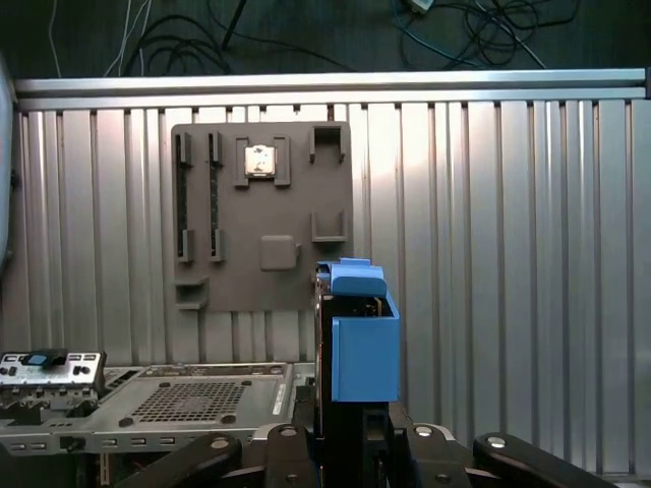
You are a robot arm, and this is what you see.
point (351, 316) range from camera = 12.2 cm
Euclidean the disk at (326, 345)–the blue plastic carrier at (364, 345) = 1.3 cm
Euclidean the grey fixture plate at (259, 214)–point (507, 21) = 130.6 cm
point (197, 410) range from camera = 33.8 cm
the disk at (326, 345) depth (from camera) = 12.1 cm
